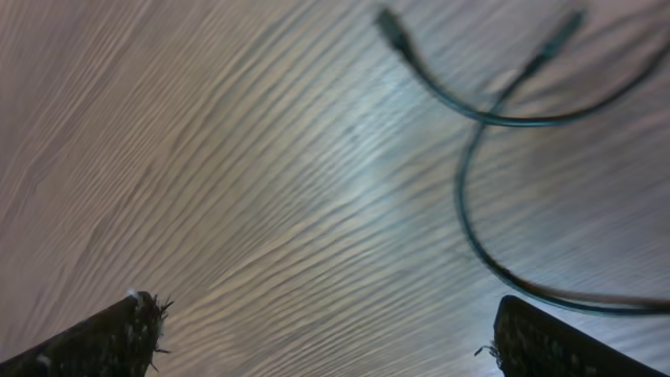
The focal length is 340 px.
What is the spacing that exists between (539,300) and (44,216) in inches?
18.85

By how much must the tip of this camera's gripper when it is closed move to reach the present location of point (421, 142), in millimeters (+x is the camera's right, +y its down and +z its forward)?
(56, -62, 119)

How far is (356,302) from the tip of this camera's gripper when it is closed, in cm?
16.9

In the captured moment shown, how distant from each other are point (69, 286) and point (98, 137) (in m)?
0.19

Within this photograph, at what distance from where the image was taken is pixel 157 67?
10.81 inches

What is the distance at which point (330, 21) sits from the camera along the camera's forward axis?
0.22 metres

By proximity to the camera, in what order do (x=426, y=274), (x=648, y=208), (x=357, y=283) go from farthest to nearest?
(x=357, y=283) → (x=426, y=274) → (x=648, y=208)

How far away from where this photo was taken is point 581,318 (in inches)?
7.94

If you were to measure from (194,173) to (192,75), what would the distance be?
0.08 metres

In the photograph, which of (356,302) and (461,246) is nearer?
(461,246)

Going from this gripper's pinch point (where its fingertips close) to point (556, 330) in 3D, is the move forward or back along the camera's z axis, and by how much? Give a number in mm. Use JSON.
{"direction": "back", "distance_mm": 23}

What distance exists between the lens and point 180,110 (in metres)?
0.28

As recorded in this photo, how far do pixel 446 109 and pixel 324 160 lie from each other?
0.286ft

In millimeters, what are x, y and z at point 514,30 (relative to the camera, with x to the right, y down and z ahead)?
(99, -85, 184)

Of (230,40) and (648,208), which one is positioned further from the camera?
(230,40)

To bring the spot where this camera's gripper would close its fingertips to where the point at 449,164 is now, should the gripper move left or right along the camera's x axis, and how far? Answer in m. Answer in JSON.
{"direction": "right", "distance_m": 0.073}

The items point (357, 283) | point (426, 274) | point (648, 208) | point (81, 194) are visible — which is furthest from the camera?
point (81, 194)

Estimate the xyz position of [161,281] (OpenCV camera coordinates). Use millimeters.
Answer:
(-165, 92, 327)

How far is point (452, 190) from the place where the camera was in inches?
8.37

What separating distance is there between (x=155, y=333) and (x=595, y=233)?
220mm

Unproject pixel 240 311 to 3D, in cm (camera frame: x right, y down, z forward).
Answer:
(-8.1, 11.0, 29.8)

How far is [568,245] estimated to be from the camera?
0.20 meters

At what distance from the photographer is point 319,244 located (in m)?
0.26

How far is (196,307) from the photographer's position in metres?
0.32

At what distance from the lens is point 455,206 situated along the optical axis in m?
0.21

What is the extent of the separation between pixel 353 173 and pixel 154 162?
18.3cm
